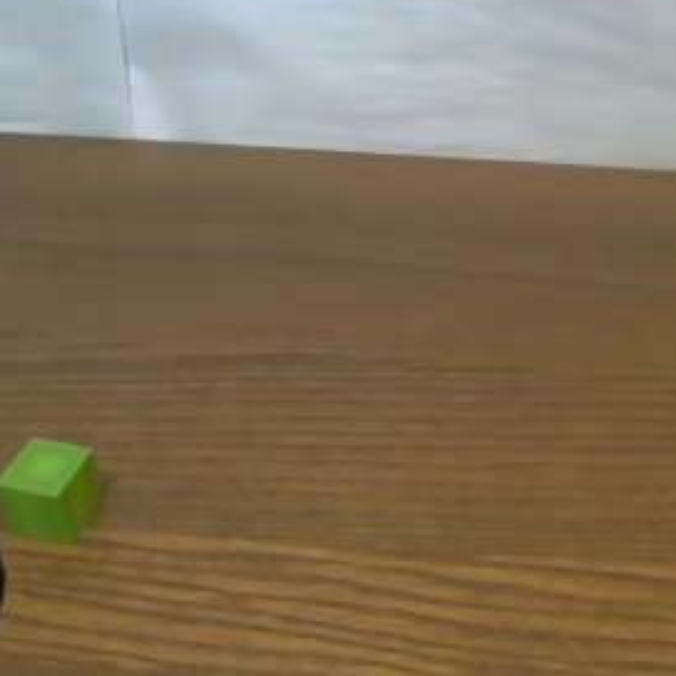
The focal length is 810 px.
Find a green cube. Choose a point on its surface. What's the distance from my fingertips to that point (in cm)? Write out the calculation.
Where the fingertips would meet: at (399, 542), depth ≈ 9.8 cm
Green cube: at (50, 483), depth ≈ 29.9 cm
Ahead = object depth − fingertip depth = 29.9 − 9.8 = 20.1 cm
Right of the fingertips ≈ -12.8 cm
Down from the fingertips ≈ 3.8 cm
Total distance = √(ahead² + right² + down²) = √(20.1² + (-12.8)² + 3.8²) = 24.1 cm
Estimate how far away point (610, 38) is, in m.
0.575
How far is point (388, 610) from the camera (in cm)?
28.9
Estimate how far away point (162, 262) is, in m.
0.484
